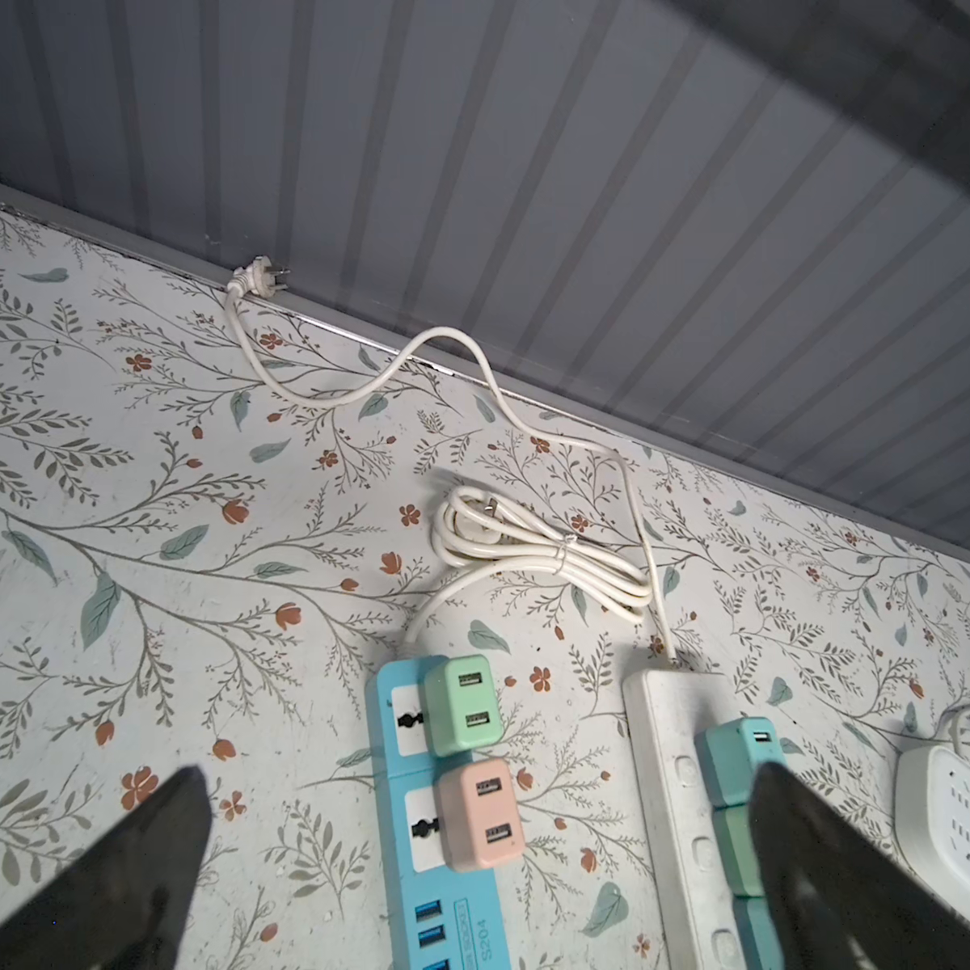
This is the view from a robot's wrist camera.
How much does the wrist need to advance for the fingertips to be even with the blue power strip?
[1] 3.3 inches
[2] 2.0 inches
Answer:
1
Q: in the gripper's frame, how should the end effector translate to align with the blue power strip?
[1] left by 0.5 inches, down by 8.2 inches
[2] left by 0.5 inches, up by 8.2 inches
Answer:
1
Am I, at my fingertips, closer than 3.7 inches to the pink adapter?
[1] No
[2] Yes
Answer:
1
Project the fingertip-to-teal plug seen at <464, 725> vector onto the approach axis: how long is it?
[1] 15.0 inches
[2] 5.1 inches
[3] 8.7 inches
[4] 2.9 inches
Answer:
2
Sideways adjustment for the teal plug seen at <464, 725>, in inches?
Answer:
left by 0.2 inches
